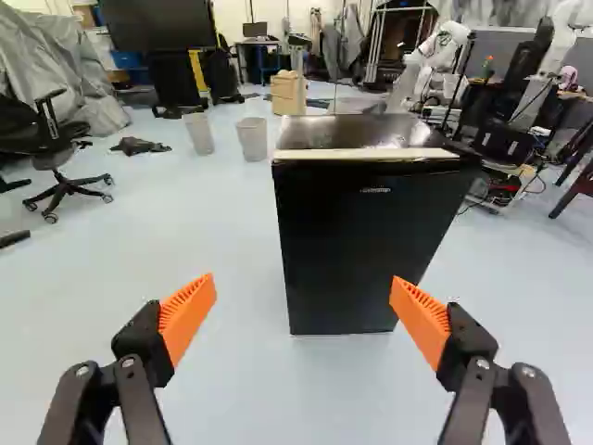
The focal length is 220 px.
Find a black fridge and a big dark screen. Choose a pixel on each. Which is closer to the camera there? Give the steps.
Black fridge: at (371, 241), depth ~ 62.5 cm
Big dark screen: at (158, 22), depth ~ 290.4 cm
Depths: 62.5 < 290.4
Answer: black fridge
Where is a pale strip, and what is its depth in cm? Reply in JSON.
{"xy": [371, 154], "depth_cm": 51.9}
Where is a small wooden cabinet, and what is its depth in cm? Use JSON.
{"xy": [288, 93], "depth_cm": 325.8}
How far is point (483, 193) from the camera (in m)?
1.633
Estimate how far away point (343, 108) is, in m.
3.776
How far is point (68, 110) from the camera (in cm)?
270.6
